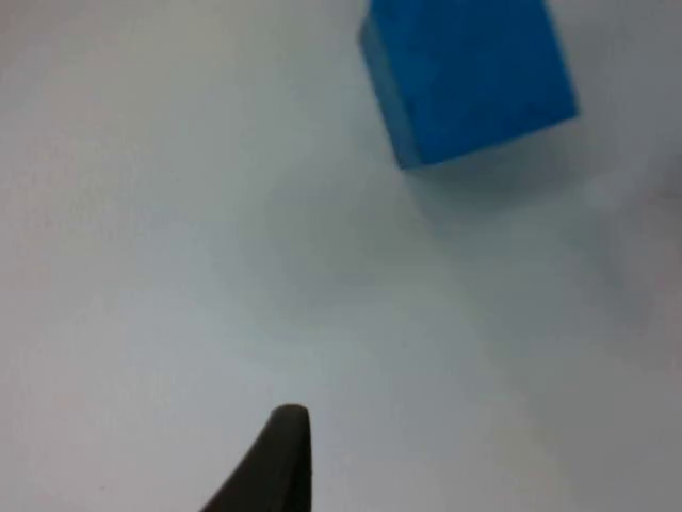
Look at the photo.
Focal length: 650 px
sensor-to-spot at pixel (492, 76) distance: 19 cm
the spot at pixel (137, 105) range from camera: 23 cm
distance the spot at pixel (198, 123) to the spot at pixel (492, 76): 10 cm
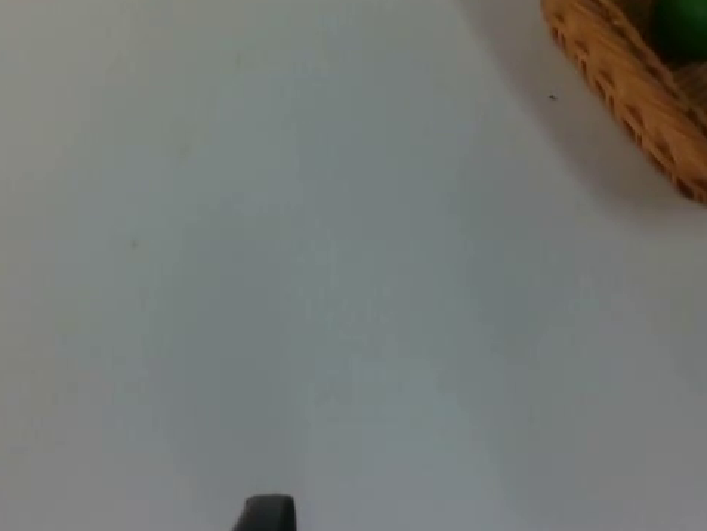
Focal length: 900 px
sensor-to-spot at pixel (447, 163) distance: 43 cm
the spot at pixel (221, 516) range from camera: 35 cm
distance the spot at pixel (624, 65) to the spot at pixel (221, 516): 25 cm
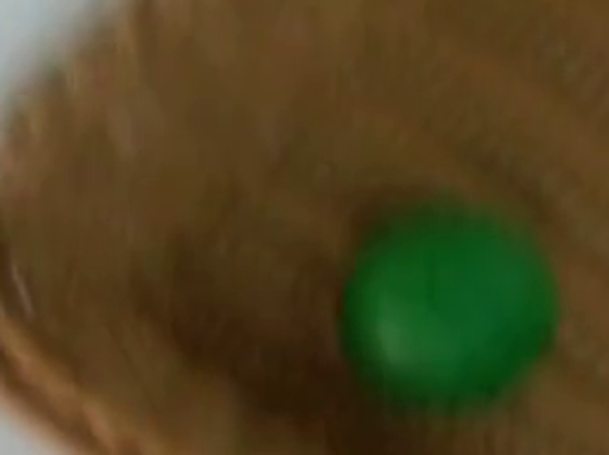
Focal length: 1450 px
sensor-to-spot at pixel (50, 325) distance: 27 cm
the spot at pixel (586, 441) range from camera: 30 cm
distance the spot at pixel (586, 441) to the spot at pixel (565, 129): 7 cm
